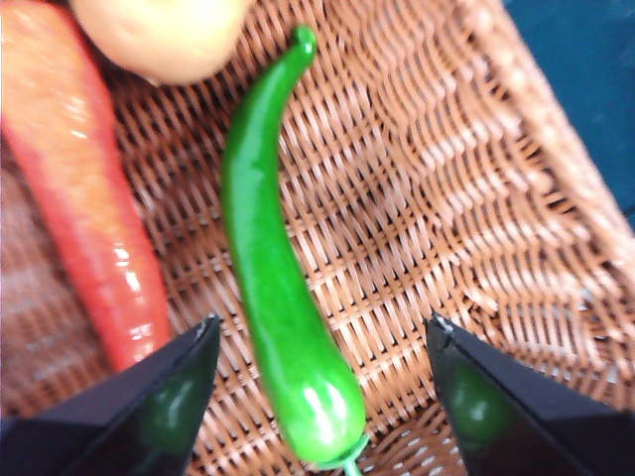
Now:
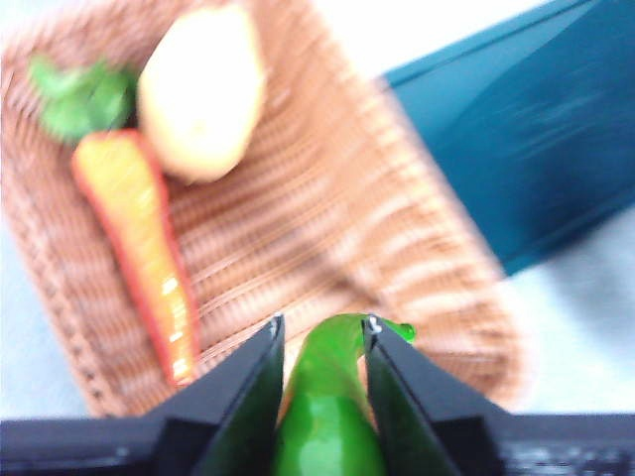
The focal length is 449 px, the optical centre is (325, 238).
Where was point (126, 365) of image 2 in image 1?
[53, 380]
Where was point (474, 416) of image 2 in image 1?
on the gripper
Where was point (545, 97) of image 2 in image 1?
out of view
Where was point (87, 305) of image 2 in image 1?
out of view
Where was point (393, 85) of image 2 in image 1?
out of view
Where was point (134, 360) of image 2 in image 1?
[68, 370]
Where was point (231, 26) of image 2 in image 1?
out of view
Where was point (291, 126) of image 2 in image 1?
[314, 2]
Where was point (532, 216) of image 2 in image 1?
out of view
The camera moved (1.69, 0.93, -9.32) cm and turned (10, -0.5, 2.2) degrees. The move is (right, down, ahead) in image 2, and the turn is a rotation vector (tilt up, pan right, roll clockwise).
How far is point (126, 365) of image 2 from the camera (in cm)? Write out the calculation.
Same point in image 1: (53, 380)
Lens distortion: small
Without the rotation = (53, 380) rotated by (-10, 0.5, -2.2) degrees = (45, 483)
Shift in y = 483 - 365 = 118 px
Pixels from centre = 483 - 238 = 245 px
Depth = (focal length * move down - pixels from centre * move ahead) / shift = (449 * 0.93 - 245 * (-9.32)) / 118 = (417.57 - (-2283.4)) / 118 = 2700.97 / 118 = 22.9 cm
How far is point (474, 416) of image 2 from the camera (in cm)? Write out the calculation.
Same point in image 1: it moves with the camera, so can't triangulate
Estimated depth ~ 7.8 cm
